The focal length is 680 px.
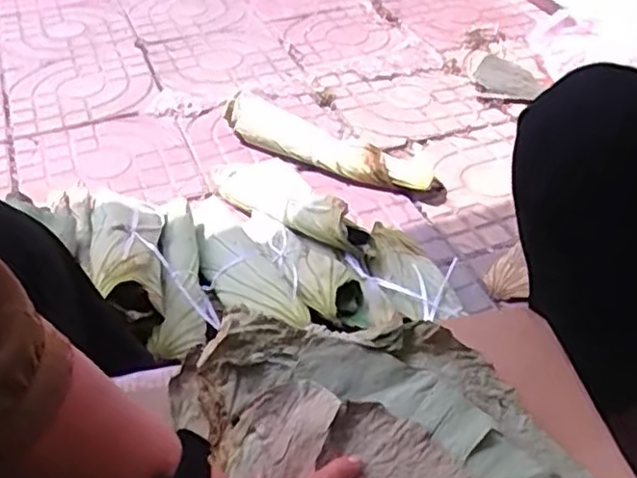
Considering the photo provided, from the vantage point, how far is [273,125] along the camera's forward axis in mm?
1218

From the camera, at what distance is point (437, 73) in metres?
1.386

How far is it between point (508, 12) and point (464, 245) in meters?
0.776

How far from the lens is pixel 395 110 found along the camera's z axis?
1.309 metres

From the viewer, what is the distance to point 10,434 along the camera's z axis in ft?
0.991

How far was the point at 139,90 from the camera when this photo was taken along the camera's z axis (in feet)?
4.580

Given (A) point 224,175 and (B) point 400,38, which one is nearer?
(A) point 224,175

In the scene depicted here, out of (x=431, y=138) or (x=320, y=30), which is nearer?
(x=431, y=138)

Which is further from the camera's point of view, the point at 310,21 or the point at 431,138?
the point at 310,21

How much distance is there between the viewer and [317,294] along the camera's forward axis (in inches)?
33.11

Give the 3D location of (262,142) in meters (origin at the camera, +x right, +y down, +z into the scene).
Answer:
(-0.100, -0.173, 1.219)

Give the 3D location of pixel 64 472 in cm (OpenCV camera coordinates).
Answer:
(-12.0, 11.1, 32.3)

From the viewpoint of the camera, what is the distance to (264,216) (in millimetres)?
1012

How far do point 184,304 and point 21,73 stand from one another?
3.150 ft

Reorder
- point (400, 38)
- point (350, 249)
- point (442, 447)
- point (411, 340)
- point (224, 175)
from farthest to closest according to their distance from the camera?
point (400, 38) → point (224, 175) → point (350, 249) → point (411, 340) → point (442, 447)

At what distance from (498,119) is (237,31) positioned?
66.0 cm

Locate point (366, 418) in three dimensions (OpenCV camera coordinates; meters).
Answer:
(0.034, 0.127, 0.478)

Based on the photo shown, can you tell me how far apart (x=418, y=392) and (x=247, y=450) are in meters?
0.127

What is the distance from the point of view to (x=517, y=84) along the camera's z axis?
1.300 metres

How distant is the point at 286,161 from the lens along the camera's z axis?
45.26 inches

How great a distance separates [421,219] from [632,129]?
51.1 centimetres

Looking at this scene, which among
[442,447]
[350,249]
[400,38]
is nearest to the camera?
[442,447]

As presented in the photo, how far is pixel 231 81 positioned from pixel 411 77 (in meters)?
0.371
